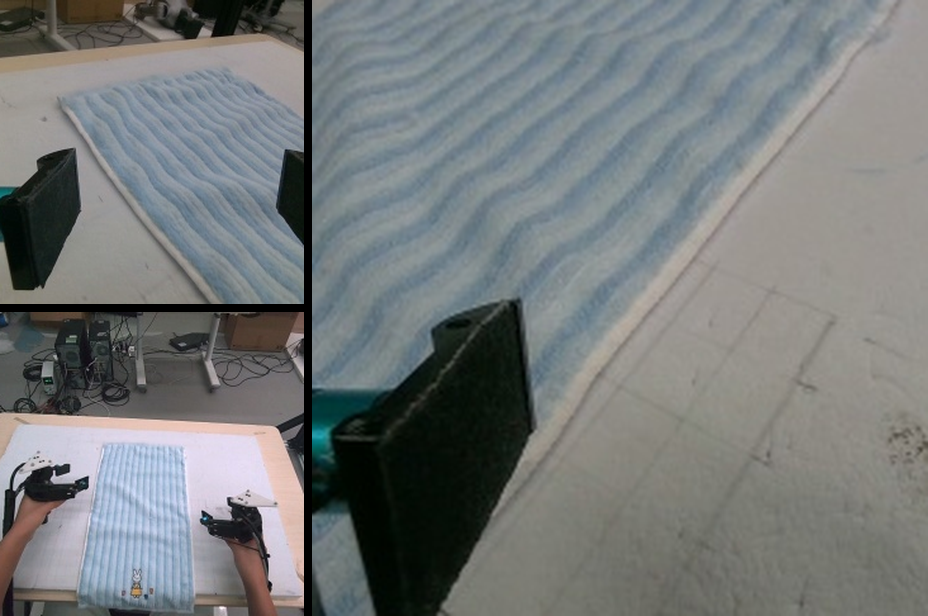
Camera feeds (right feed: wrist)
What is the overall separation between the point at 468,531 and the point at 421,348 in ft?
0.338

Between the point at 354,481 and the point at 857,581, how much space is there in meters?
0.100

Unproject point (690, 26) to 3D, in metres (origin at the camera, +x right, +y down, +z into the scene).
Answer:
(0.033, -0.130, 0.275)

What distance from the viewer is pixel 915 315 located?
15.7 centimetres

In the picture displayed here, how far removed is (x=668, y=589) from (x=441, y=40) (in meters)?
0.269

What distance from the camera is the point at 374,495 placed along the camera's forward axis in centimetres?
6.8

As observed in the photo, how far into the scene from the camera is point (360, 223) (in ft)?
0.714

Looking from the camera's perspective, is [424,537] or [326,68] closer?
[424,537]

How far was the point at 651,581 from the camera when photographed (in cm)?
12.8

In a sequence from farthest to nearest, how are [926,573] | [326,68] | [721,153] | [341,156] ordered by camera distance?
1. [326,68]
2. [341,156]
3. [721,153]
4. [926,573]

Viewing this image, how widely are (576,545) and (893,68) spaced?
215 mm

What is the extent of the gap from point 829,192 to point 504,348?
0.136 m

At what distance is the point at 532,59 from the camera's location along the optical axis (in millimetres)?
274

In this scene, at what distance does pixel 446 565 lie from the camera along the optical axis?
0.078 m

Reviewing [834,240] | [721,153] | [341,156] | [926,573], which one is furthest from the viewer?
[341,156]

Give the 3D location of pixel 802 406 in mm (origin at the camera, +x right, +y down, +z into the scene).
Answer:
(46, 25, 147)

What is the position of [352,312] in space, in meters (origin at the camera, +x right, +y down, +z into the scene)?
(-0.078, 0.001, 0.192)

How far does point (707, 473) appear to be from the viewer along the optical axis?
14.0 centimetres

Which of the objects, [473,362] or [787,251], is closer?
[473,362]

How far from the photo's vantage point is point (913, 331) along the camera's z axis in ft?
0.504

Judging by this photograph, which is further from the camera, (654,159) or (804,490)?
(654,159)

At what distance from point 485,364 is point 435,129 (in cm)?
18.3

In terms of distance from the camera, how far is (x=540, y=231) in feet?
0.661
